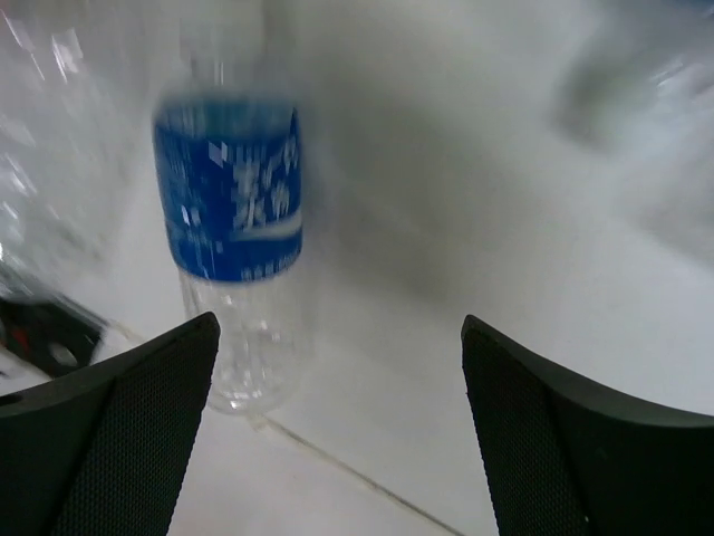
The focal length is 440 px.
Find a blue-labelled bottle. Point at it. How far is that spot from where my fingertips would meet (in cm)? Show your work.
Where the fingertips would meet: pixel (338, 323), depth: about 14.9 cm
Blue-labelled bottle: pixel (227, 123), depth: about 18.4 cm
Forward = object depth - fingertip depth = 18.4 - 14.9 = 3.5 cm
Right of the fingertips: about -4.9 cm
Down from the fingertips: about -8.1 cm
Total distance = sqrt(forward^2 + right^2 + down^2) = sqrt(3.5^2 + (-4.9)^2 + (-8.1)^2) = 10.1 cm
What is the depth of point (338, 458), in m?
0.36
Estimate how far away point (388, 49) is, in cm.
19.0
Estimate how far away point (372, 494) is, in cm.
37.4
